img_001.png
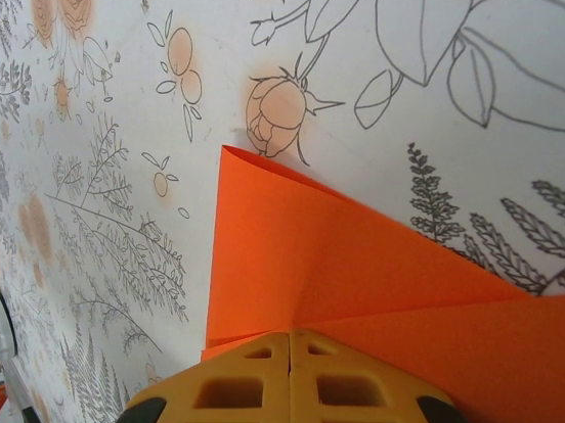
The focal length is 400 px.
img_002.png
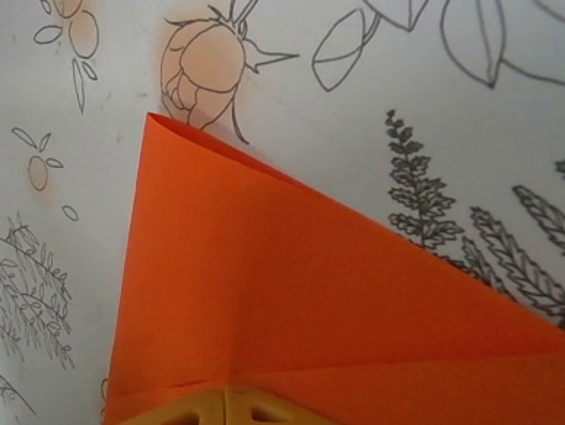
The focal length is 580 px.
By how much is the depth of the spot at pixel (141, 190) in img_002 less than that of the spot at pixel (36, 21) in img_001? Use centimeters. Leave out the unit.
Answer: 8.8
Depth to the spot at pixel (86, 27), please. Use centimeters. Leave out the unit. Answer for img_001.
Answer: 14.6
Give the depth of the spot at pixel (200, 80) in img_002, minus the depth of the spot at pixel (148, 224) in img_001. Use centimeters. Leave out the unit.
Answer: -5.6
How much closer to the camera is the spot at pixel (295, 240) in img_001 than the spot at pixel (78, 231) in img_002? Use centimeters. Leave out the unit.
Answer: 3.3
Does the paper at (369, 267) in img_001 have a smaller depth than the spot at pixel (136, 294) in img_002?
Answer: yes
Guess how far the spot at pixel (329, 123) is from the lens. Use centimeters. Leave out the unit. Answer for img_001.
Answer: 7.5
